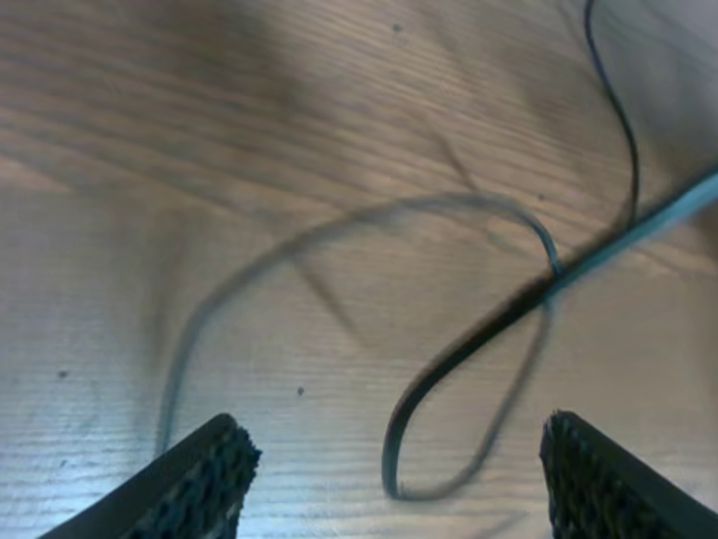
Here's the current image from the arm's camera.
[request] Say whether pixel (118, 96) sits closer to the lens than pixel (193, 454) does. Return a boolean.
[reply] false
[request] Quick one: pixel (667, 515) nearer the lens than pixel (637, 385)? Return a boolean.
[reply] true
[request] Estimate how far pixel (477, 250) lies from pixel (637, 385) in the physical scene. Report lengths in mm. Tell me briefly.
[reply] 188 mm
[request] please estimate depth for pixel (313, 286)
Report lengths in mm. Tell me briefly.
[reply] I'd estimate 280 mm.
[request] What's the camera depth reading for pixel (477, 250)? Report lengths in mm. Tell me briefly.
[reply] I'd say 325 mm.
[request] Q: distance between pixel (313, 286) and pixel (118, 96)? Report lengths in mm. Tell me briefly.
[reply] Straight line: 137 mm.
[request] In the actual world, pixel (193, 454) is how far from pixel (667, 515)? Report lengths in mm. Tell me briefly.
[reply] I'd say 67 mm.
